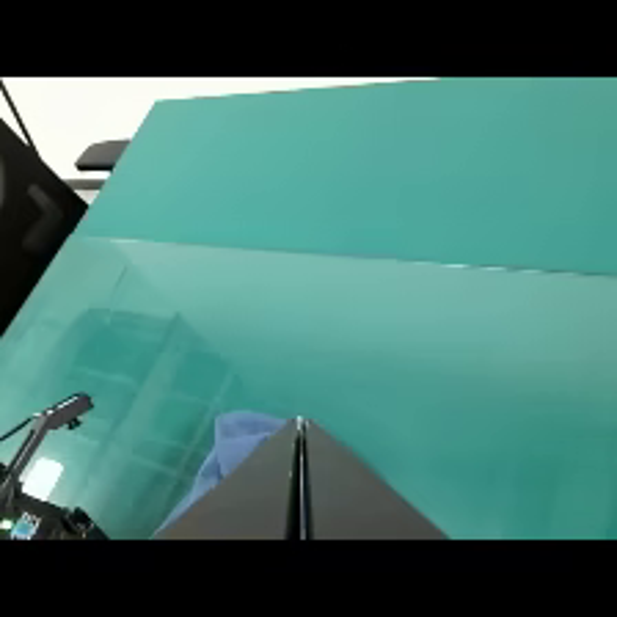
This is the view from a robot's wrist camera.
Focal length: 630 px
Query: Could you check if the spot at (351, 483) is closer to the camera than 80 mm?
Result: no
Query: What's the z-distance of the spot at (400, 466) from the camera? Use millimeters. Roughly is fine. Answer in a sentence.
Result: By my estimate, the spot at (400, 466) is 581 mm from the camera.
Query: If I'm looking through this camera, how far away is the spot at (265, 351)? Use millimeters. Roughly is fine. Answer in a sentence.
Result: In camera coordinates, the spot at (265, 351) has a depth of 712 mm.
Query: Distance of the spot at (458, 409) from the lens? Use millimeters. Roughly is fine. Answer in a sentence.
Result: Along the camera's viewing axis, the spot at (458, 409) is 586 mm out.
